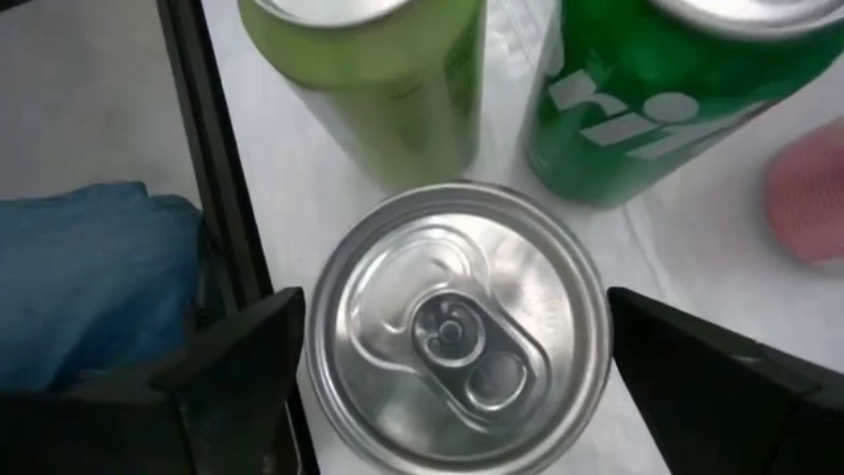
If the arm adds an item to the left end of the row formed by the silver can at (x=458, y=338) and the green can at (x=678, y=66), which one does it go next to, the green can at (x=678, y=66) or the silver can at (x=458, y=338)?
The silver can.
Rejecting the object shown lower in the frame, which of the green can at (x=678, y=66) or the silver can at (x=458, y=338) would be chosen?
The green can.
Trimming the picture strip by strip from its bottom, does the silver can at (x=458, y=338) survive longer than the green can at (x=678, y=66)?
No.
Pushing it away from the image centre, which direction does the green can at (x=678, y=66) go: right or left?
Right.
